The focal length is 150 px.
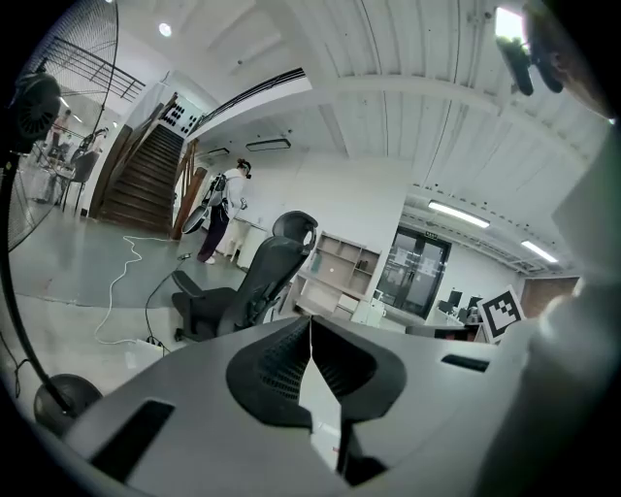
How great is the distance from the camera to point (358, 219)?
2.086m

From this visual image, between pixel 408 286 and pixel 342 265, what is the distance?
3.176 m

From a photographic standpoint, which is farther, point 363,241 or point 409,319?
point 409,319

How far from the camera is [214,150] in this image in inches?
131.07

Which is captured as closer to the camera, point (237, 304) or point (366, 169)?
point (237, 304)

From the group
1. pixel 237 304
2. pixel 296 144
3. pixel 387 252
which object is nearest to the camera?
pixel 237 304

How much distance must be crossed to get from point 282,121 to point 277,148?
48.9 cm

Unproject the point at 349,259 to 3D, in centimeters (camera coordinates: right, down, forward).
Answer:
(54.6, 19.8, 199.3)

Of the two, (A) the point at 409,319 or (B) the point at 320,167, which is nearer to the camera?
(B) the point at 320,167

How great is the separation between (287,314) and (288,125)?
10.379 feet

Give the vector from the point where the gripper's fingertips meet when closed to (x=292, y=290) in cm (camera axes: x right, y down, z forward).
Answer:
(-24.9, 55.4, 179.6)

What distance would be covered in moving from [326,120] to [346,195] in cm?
123.5

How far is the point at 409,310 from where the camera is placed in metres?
3.651

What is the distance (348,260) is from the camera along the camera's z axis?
1.992m

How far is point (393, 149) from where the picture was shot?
6.125ft

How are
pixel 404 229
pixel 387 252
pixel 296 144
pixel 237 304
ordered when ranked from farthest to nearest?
1. pixel 404 229
2. pixel 296 144
3. pixel 387 252
4. pixel 237 304

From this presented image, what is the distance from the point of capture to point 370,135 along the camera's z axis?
1.816 meters

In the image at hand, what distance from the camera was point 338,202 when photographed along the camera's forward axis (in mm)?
2261

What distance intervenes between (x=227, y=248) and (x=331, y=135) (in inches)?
104.98

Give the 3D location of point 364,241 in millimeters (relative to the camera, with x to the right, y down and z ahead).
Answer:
(759, -60, 1998)

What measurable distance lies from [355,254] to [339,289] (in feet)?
2.028

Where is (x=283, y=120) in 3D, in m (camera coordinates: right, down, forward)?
(-0.470, -2.195, 2.098)

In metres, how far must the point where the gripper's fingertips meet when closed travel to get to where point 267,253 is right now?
0.441

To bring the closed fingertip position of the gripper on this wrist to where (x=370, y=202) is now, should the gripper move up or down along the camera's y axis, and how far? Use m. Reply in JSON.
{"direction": "up", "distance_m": 0.701}

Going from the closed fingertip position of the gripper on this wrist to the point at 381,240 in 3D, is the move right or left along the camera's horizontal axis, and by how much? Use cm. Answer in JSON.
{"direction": "right", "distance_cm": 97.4}

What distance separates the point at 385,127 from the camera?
1.563 m

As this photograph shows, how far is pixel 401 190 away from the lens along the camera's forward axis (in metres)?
1.902
